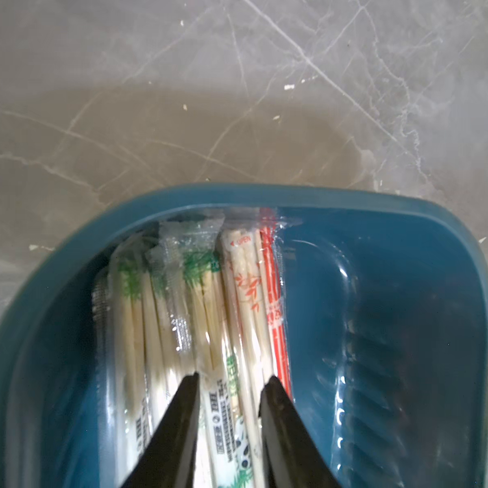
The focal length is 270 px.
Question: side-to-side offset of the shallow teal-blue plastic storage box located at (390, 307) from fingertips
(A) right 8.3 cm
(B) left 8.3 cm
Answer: A

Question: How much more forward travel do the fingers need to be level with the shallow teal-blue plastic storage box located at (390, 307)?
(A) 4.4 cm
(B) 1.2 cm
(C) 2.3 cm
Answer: A

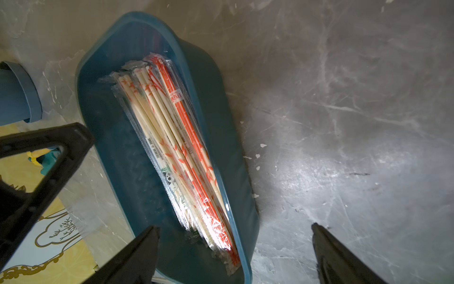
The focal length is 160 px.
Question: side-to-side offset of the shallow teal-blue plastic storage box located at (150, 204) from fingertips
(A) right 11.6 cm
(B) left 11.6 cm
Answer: B

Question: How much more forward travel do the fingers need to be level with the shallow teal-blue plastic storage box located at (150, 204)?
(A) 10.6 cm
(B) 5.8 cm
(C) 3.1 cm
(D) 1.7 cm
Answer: A

